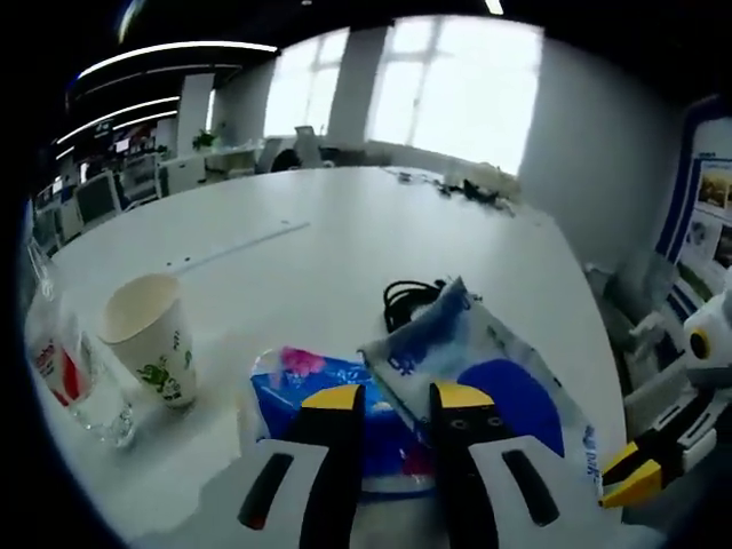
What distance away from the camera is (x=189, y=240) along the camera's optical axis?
1.001 ft

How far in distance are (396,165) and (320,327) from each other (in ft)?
8.44

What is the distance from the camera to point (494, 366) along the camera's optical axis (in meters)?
0.15

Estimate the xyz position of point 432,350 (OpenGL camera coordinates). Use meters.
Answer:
(0.026, -0.042, -0.143)

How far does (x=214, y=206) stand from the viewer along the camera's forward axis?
45.4 cm

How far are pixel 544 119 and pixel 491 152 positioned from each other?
65.9 cm

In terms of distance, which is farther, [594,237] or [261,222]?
[594,237]

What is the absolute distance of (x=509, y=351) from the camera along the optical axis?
0.553 ft

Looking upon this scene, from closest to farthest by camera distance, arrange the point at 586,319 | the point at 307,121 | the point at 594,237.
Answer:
the point at 586,319 < the point at 594,237 < the point at 307,121

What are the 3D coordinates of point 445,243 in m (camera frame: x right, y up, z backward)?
(0.105, 0.076, -0.458)

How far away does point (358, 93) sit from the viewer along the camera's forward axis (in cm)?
224.4

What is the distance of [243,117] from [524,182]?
5.08 m

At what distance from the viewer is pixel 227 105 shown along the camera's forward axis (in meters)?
3.43

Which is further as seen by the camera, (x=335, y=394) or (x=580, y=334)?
(x=580, y=334)

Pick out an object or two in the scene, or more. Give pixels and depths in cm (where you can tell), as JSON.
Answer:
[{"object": "white round table", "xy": [343, 228], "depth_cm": 43.2}, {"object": "black cable", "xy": [410, 300]}, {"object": "blue packet", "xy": [389, 437], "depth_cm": 13.0}, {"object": "paper cup", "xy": [150, 352]}, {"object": "clear bottle", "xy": [68, 373]}]

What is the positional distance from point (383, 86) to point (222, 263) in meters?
2.87

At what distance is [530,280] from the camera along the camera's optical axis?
15.48 inches

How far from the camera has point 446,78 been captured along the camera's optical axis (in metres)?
1.75
